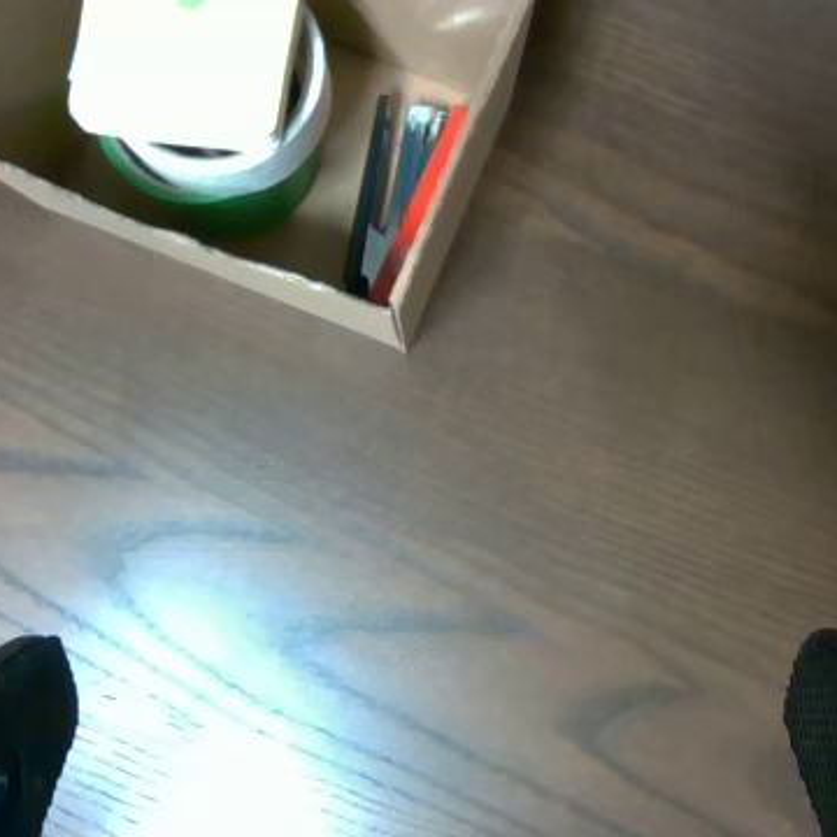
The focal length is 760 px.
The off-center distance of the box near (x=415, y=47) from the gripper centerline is 0.7 centimetres to the left.
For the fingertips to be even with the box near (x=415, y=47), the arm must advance 31.5 centimetres.
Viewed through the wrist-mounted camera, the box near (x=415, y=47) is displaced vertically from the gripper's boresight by 8.2 centimetres up.
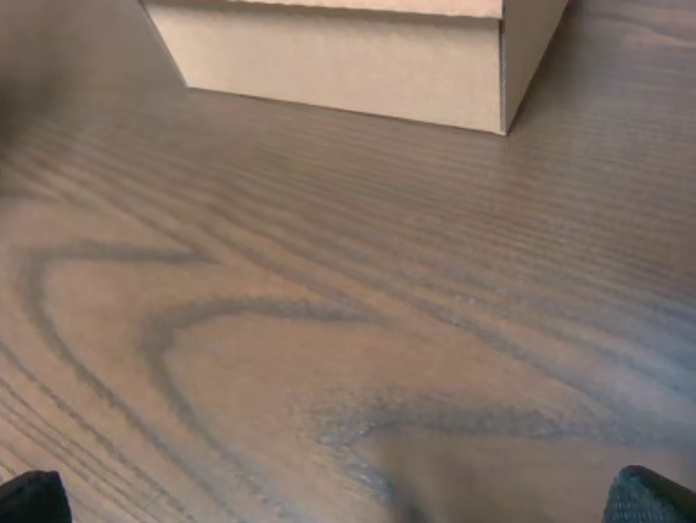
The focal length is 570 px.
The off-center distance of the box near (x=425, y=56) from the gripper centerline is 3.7 centimetres to the right.
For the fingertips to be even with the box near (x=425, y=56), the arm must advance 18.0 centimetres.
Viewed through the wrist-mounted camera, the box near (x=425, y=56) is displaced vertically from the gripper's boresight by 6.8 centimetres up.
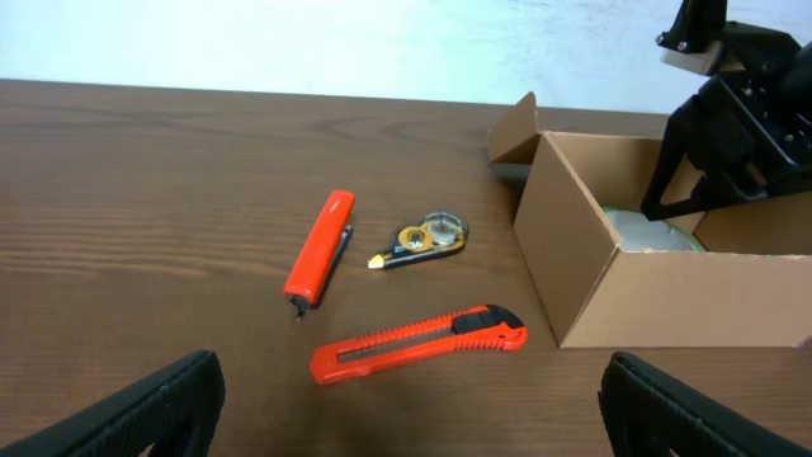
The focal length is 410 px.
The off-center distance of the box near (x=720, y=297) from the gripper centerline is 19.4 centimetres to the right.
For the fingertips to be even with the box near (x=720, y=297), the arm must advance 14.0 centimetres.
